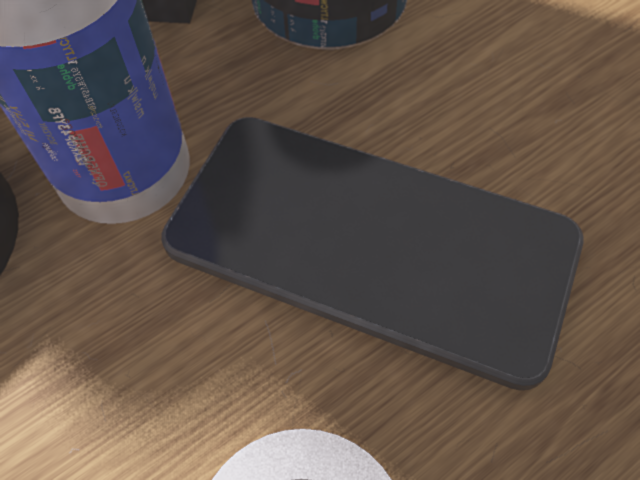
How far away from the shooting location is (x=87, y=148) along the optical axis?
21.7cm

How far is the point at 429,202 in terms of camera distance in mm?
248

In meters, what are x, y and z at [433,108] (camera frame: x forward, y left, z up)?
(0.282, -0.048, 0.056)

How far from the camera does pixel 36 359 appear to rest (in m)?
0.229

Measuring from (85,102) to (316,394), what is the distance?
0.388 ft

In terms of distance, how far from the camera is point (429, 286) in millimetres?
230

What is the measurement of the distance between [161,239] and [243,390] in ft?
0.212

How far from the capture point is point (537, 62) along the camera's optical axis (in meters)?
0.294

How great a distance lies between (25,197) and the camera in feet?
0.866

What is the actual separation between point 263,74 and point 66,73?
0.118 metres

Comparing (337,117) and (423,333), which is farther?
(337,117)

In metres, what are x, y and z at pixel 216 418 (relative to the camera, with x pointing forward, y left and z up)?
(0.217, 0.034, -0.059)

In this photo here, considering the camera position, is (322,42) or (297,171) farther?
(322,42)

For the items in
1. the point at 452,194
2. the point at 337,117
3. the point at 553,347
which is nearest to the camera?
the point at 553,347

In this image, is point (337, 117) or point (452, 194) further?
point (337, 117)

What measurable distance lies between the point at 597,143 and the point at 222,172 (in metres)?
0.153

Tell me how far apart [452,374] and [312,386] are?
0.047 meters

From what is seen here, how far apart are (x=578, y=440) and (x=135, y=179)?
0.174 metres

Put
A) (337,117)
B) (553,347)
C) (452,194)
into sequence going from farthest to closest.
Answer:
1. (337,117)
2. (452,194)
3. (553,347)

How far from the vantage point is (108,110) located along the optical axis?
20.8 centimetres

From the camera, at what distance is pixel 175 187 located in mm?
260

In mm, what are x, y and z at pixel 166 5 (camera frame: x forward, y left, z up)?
(303, 70, 108)

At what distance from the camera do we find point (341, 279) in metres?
0.233
